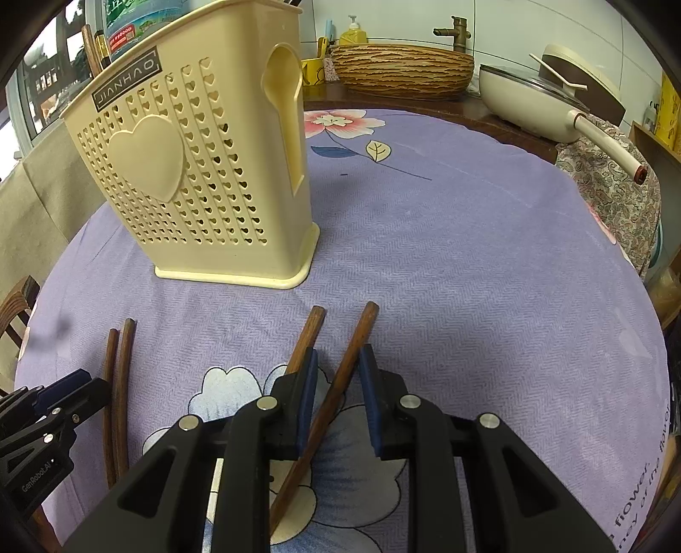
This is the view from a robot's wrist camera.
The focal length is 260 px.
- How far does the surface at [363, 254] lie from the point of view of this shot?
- 170 millimetres
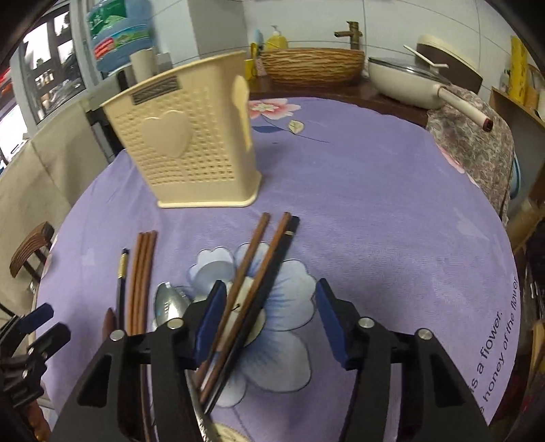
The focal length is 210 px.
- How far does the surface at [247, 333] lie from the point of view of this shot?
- 138 millimetres
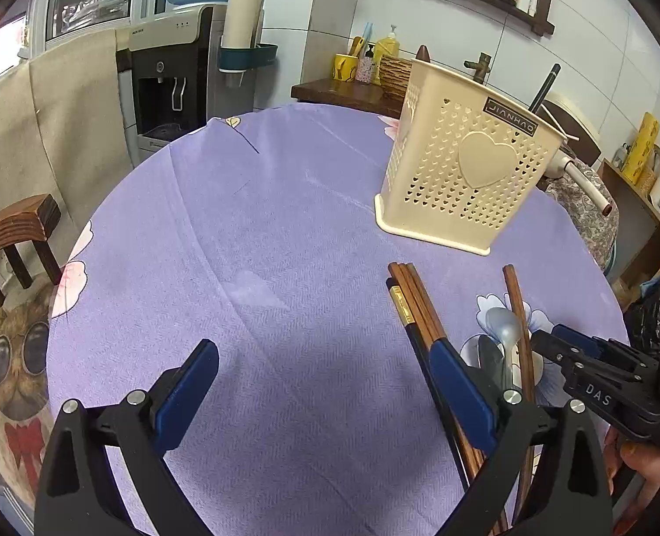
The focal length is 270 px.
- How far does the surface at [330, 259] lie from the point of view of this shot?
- 209 millimetres
